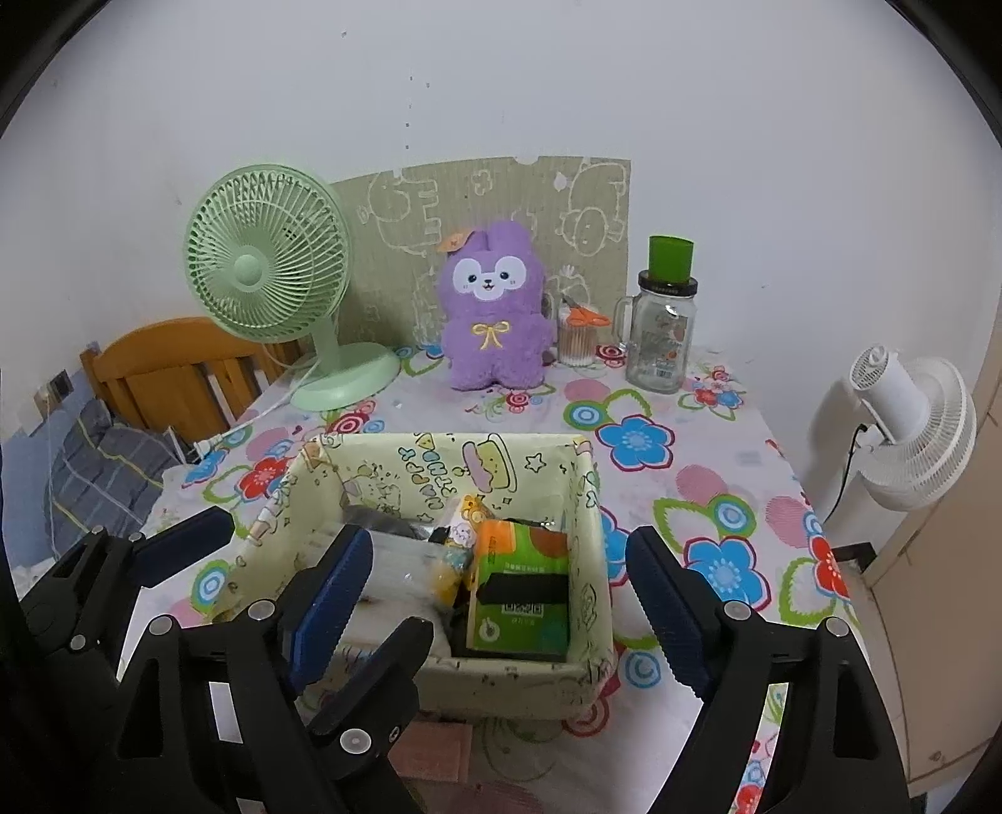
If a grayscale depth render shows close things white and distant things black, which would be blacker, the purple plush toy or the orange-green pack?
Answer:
the purple plush toy
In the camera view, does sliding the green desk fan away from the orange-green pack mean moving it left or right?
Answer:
left
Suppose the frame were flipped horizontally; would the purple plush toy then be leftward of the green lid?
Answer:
no
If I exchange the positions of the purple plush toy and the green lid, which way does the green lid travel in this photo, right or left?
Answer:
left
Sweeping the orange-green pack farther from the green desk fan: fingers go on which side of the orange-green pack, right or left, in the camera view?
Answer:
left
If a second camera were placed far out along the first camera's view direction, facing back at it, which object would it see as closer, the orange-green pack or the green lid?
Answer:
the green lid
